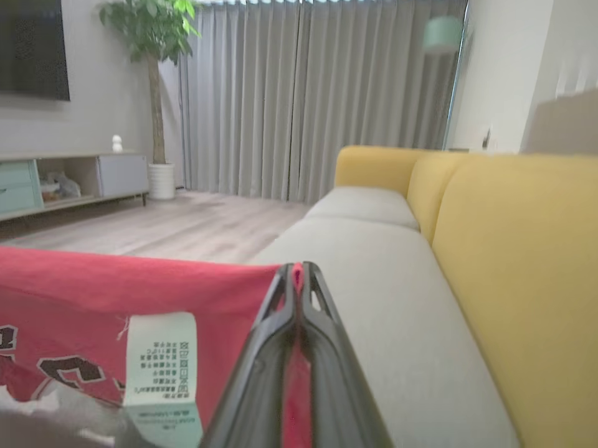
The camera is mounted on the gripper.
* **the wooden floor @ (175,224) distance to camera (feet):** 7.6
* **d(the potted plant @ (152,37), the wooden floor @ (175,224)) (feet):** 5.6
* **the low TV cabinet @ (20,183) depth (feet):** 5.8
* **distance between the low TV cabinet @ (20,183) and pixel (276,153) (feet):** 7.4
* **depth difference (the potted plant @ (152,37) farther than pixel (547,234)) (feet):** 7.5
* **nearer the camera, pixel (39,84) or pixel (230,27):** pixel (39,84)
* **pixel (316,100) vs pixel (119,168) nearer:** pixel (119,168)
